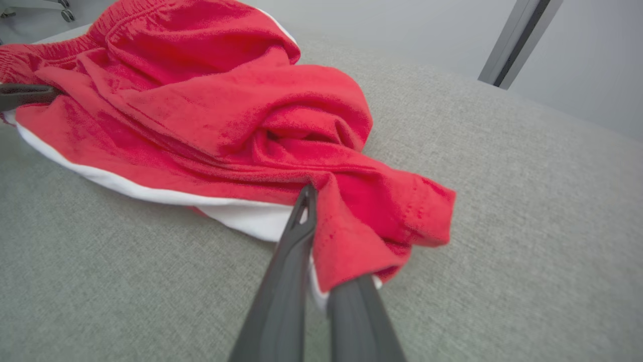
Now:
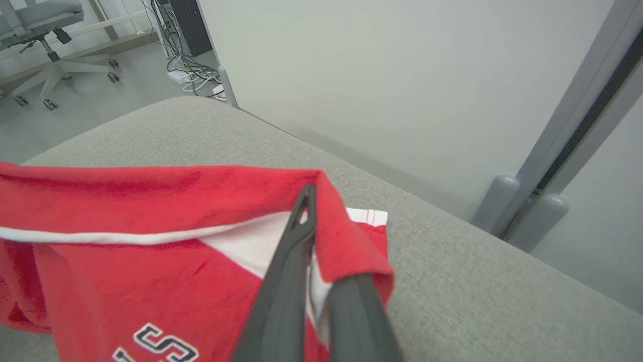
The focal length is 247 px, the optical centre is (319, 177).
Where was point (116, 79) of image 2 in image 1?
[71, 19]
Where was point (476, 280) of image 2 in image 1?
[475, 81]
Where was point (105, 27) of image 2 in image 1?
out of view
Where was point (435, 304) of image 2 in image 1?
[453, 84]
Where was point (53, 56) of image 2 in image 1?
out of view
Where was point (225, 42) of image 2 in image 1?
out of view
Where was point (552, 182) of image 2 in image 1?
[510, 73]
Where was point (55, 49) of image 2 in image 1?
out of view
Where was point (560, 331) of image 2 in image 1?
[527, 99]
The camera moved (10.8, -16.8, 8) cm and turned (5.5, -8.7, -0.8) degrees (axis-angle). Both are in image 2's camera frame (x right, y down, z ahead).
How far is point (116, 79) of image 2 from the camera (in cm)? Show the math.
In image 1: (71, 19)
Lens distortion: too large to triangulate
Depth by eye ≈ 162.9 cm
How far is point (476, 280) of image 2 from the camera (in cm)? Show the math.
In image 1: (475, 81)
Lens distortion: small
Without the rotation = (475, 81) rotated by (-5.5, 8.7, 0.8) degrees = (528, 101)
Shift in y = 101 - 280 = -179 px
Pixels from centre = 101 - 177 = -76 px
Depth = (focal length * move down - pixels from centre * move ahead) / shift = (247 * (-16.8) - (-76) * 8) / (-179) = (-4149.6 - (-608)) / (-179) = -3541.6 / (-179) = 19.8 cm
